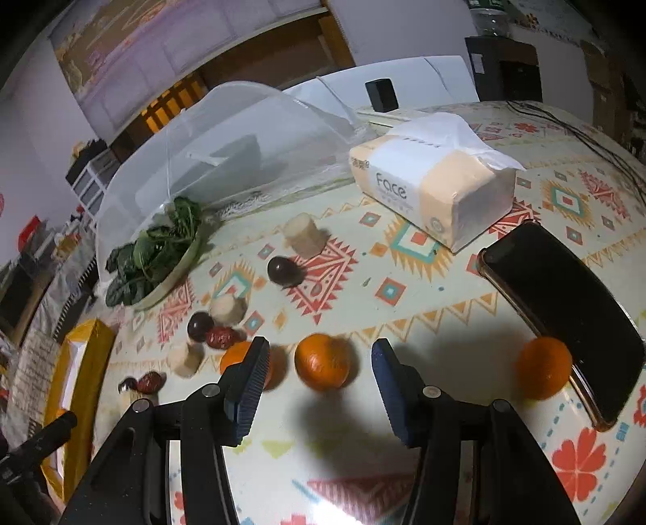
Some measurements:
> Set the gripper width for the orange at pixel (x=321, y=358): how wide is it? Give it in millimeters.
31 mm.
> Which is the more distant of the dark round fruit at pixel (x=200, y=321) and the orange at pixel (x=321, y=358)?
The dark round fruit.
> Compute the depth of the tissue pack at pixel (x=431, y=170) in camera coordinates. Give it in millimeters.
150 mm.
